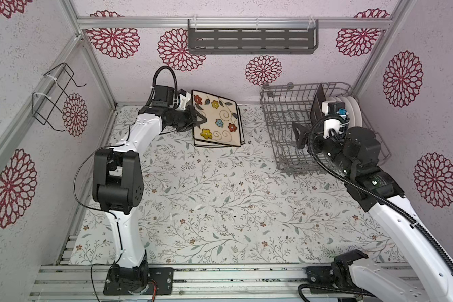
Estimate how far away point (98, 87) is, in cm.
115.9
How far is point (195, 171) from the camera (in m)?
0.99
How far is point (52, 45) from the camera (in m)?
0.84
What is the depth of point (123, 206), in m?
0.55
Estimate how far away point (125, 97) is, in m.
1.25
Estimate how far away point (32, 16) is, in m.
0.75
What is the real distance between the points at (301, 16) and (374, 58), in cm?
38.0
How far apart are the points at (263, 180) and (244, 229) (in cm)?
20.2
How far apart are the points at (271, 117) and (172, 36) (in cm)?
56.1
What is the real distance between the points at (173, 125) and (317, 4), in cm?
68.1
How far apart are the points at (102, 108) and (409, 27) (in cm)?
132.5
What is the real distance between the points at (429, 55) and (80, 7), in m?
1.21
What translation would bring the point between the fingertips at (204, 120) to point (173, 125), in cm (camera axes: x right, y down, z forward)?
-9.9, 2.0, -10.6
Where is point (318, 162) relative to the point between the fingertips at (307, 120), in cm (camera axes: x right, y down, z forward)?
-4.2, 9.7, -18.8
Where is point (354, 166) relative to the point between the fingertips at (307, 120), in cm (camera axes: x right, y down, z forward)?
3.6, 10.5, -18.9
